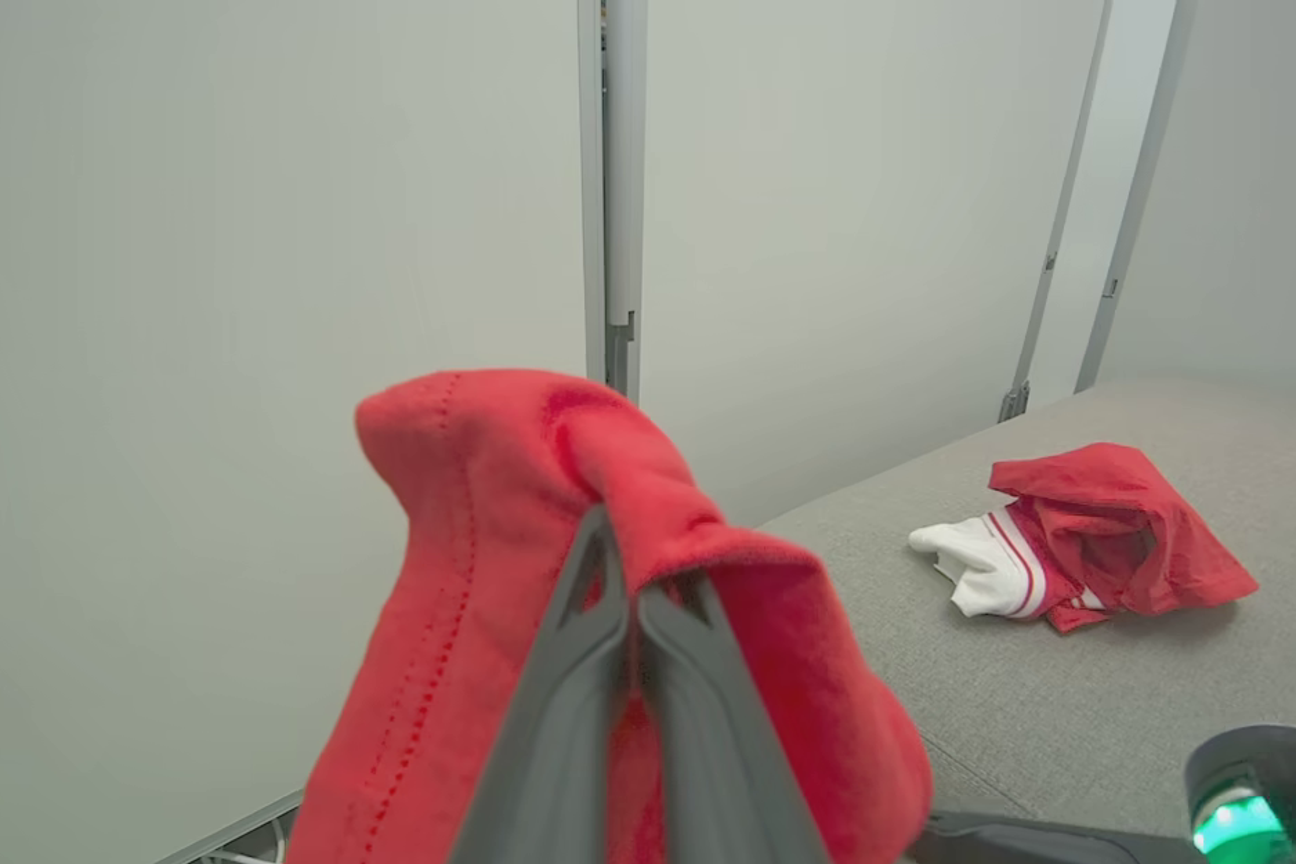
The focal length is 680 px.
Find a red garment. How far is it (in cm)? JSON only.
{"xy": [1121, 537], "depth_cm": 45.9}
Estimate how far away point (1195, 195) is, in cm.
108.9
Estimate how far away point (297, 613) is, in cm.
61.8
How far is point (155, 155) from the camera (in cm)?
44.4
